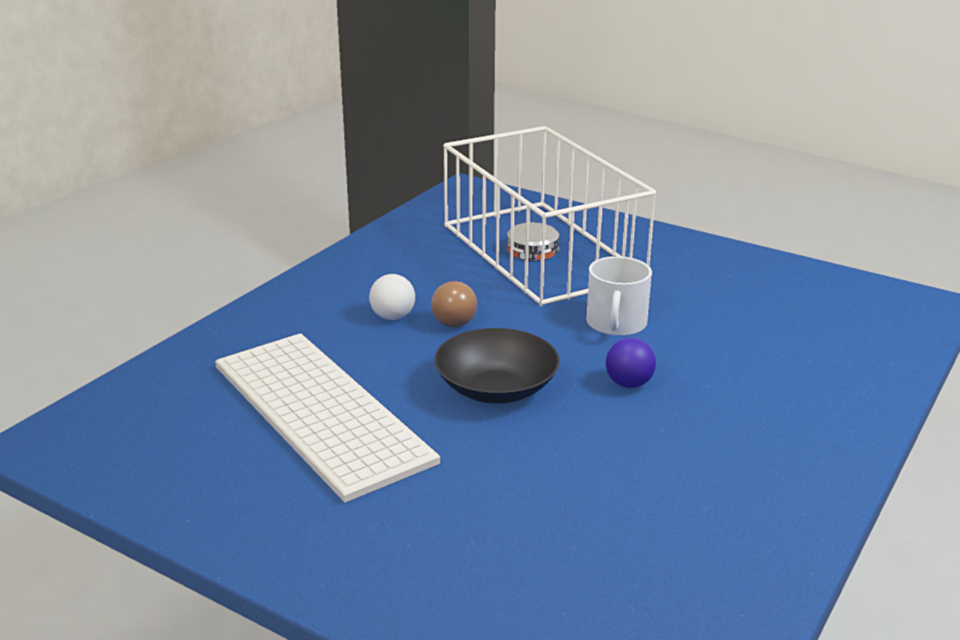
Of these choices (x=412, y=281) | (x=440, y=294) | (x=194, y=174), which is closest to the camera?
(x=440, y=294)

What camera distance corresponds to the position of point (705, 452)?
1.354 m

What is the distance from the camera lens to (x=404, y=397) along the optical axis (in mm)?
1458

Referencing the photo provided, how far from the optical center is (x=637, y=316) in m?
1.599

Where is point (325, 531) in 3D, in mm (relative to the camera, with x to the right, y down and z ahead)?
(-170, 233, 1222)

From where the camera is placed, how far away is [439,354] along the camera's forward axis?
147.6 centimetres

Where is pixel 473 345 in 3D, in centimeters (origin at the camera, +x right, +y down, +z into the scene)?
(-0.9, 3.5, 152.4)

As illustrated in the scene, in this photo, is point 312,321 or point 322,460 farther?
point 312,321

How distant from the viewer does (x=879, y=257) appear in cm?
353.8

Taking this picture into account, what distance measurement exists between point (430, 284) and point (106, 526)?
2.220 feet

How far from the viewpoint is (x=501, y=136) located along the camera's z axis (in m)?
1.904

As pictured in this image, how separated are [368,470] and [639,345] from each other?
1.313ft

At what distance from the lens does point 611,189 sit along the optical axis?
4.021 meters

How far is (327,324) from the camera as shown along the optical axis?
1.628 m

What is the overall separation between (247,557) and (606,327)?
0.649 meters

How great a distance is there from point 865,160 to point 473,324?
3053 mm

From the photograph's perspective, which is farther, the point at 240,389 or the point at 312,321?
the point at 312,321

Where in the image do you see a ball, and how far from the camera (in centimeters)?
(630,362), 144.0 centimeters
